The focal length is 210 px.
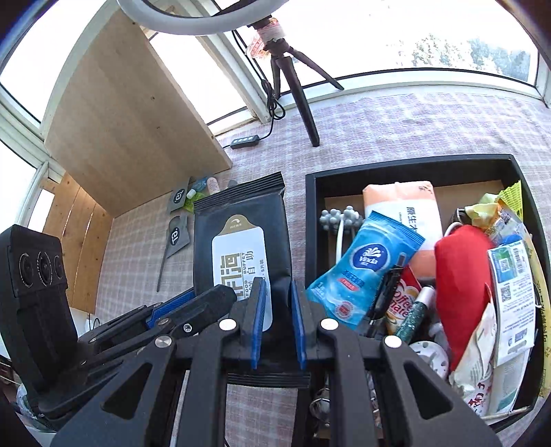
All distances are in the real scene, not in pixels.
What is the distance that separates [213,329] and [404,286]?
0.539 feet

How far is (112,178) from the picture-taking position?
1.399ft

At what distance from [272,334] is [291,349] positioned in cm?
1.4

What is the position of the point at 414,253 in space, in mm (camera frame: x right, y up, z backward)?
(117, -21, -153)

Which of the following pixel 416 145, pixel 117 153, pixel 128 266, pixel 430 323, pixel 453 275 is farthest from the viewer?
pixel 128 266

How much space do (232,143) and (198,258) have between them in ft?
1.105

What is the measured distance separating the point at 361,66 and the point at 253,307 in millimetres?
467

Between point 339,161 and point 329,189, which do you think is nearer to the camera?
point 329,189

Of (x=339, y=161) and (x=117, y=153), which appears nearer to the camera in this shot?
(x=339, y=161)

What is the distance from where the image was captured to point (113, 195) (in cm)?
48.6

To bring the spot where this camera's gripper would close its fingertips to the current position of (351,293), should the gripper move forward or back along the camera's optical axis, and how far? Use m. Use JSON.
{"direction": "forward", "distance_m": 0.033}

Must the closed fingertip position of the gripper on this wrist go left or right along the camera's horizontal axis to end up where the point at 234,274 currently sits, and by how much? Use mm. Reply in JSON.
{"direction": "left", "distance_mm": 27}

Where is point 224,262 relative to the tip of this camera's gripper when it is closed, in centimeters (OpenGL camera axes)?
(-3.4, 1.6, -0.1)

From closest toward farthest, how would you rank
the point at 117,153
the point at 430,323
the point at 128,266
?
the point at 430,323 → the point at 117,153 → the point at 128,266

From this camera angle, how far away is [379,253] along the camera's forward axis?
16.7 cm

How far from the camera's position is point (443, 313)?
0.111 meters

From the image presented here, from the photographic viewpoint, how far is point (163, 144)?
0.346 meters

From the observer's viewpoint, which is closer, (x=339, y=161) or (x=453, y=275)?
(x=453, y=275)

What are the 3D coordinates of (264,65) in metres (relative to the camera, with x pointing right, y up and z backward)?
(-0.023, 0.324, -0.327)

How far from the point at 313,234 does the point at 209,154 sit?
0.263m

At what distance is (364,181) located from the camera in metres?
0.237

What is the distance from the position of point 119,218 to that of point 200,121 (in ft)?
1.613

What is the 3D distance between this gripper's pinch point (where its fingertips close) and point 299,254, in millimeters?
140

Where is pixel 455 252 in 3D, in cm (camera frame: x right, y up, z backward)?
(12.2, -1.6, -10.6)

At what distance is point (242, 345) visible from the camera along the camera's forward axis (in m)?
0.071

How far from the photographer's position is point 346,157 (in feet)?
0.961

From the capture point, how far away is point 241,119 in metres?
0.428
